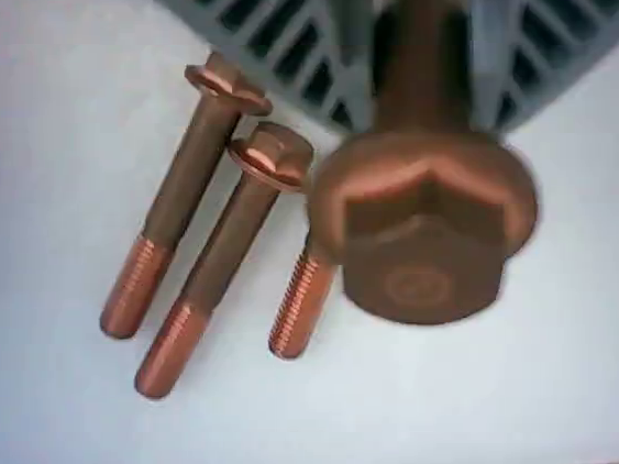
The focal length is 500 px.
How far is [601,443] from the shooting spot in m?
0.209

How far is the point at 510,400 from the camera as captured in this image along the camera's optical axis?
0.215 meters

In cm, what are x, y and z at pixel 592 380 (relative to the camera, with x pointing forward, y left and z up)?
(21.6, -12.1, -6.4)

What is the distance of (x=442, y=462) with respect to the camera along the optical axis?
0.686 ft

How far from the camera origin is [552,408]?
0.700ft

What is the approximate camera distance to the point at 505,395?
216 millimetres

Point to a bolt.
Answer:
(422, 223)

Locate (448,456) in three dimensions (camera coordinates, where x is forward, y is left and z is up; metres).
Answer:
(0.210, -0.058, -0.094)

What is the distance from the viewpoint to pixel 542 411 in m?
0.213

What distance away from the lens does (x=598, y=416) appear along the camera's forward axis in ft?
0.697

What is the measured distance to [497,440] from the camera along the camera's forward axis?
211 mm
